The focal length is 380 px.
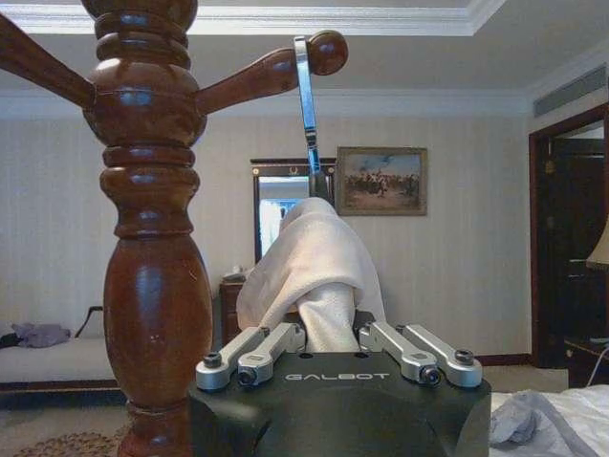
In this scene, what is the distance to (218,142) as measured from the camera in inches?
130.71

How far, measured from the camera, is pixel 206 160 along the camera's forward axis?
10.874ft

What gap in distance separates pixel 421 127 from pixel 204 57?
194.1 cm

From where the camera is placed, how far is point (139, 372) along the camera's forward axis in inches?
11.08

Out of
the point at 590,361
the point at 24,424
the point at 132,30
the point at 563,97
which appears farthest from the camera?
the point at 563,97

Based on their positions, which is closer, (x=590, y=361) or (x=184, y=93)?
(x=184, y=93)

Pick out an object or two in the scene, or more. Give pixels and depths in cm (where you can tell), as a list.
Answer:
- stand (152, 248): 28.3 cm
- fabric (314, 268)
- silver hook (306, 105)

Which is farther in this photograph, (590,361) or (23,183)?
(23,183)

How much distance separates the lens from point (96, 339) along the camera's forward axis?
3.04m

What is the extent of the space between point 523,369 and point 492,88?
8.183 ft

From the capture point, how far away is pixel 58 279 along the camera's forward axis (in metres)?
3.24

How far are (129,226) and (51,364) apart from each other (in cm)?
294.0

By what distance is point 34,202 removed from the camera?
324.6cm

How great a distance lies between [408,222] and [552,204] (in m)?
1.25

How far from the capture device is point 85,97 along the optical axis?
256 mm

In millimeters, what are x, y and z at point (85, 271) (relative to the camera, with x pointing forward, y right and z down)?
(3254, -1903, 370)

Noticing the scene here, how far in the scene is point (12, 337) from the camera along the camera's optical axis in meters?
2.93

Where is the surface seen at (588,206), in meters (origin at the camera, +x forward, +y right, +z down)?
(3.128, 2.382, -0.188)
